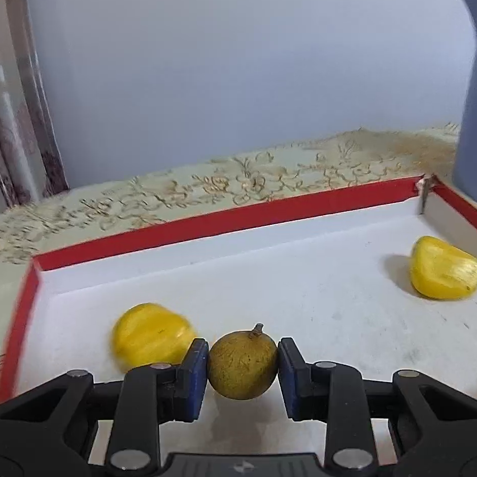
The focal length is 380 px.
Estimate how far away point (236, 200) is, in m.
0.340
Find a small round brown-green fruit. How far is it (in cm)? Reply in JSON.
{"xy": [241, 367], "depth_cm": 12.9}
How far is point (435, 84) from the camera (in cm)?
80.7
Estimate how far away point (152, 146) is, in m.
1.015
